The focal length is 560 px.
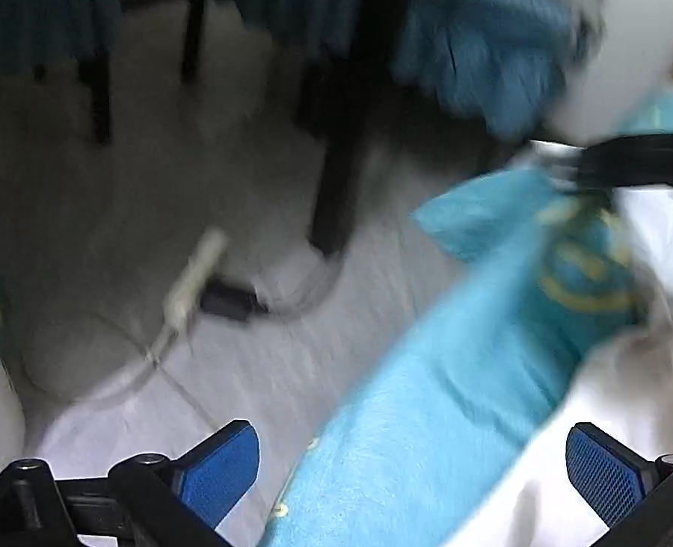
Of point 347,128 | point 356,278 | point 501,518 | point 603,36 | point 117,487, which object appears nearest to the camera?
point 117,487

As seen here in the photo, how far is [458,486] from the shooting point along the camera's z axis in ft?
0.70

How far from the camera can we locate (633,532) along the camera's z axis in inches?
2.57

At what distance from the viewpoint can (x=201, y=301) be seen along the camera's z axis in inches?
28.24

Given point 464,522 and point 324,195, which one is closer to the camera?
point 464,522

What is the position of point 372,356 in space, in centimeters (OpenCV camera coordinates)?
(4.7, 11.0, 72.7)

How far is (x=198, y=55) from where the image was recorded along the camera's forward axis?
3.711 feet

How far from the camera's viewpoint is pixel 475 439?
232 mm

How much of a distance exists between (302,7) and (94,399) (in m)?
0.72

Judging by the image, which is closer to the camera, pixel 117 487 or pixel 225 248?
pixel 117 487

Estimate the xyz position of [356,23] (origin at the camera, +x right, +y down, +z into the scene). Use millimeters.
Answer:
(16, -295, 611)

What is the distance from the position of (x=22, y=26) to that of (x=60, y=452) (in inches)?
23.55

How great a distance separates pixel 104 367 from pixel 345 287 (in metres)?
0.36

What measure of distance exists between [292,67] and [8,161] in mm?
672

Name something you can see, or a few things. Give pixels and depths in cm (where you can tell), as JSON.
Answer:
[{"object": "black table leg", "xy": [356, 96], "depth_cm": 67.7}, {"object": "turquoise cloth", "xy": [408, 418]}, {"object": "white garment", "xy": [618, 425]}]

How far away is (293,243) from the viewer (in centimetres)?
85.1

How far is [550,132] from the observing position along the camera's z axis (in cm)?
120.1

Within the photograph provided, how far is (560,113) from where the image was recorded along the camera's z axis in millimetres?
1154
